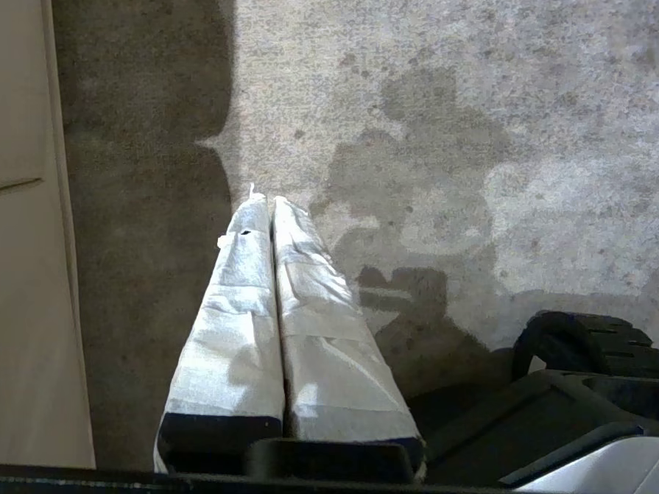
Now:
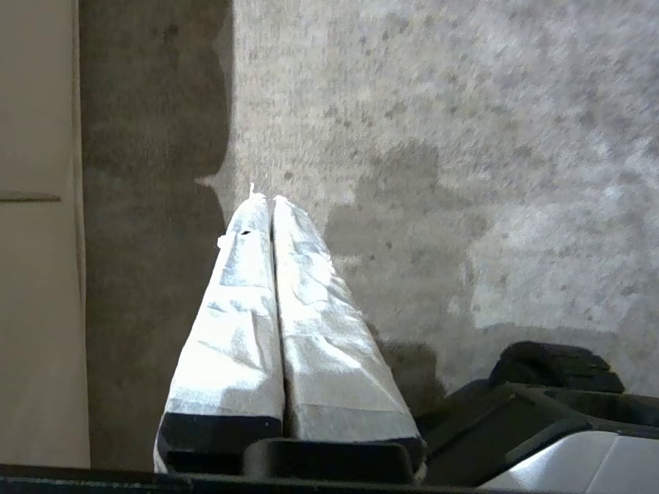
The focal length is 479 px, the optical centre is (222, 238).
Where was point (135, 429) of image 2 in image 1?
[142, 402]
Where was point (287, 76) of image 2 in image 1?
[297, 19]
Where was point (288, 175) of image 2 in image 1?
[298, 134]
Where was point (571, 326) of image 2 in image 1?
[606, 292]
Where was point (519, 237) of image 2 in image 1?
[555, 197]
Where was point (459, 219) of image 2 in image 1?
[489, 179]
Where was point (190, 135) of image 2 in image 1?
[188, 91]
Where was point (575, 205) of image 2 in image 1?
[622, 160]
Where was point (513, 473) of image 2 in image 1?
[549, 478]
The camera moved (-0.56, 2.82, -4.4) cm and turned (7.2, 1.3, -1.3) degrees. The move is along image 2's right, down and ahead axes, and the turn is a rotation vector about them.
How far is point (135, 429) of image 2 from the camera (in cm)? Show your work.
Same point in image 1: (142, 402)
Lens distortion: small
Without the rotation = (142, 402) rotated by (-7.2, -1.3, 1.3) degrees = (122, 471)
Parallax in y = 471 - 429 = 42 px
Pixels from centre = 471 - 238 = 233 px
Depth = (focal length * move down - pixels from centre * move ahead) / parallax = (479 * 2.82 - 233 * (-4.4)) / 42 = (1350.78 - (-1025.2)) / 42 = 2375.98 / 42 = 56.6 cm
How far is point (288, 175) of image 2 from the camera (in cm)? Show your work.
Same point in image 1: (298, 134)
Lens distortion: small
Without the rotation = (298, 134) rotated by (-7.2, -1.3, 1.3) degrees = (287, 197)
Parallax in y = 197 - 175 = 22 px
Pixels from centre = 197 - 238 = -41 px
Depth = (focal length * move down - pixels from centre * move ahead) / parallax = (479 * 2.82 - (-41) * (-4.4)) / 22 = (1350.78 - 180.4) / 22 = 1170.38 / 22 = 53.2 cm
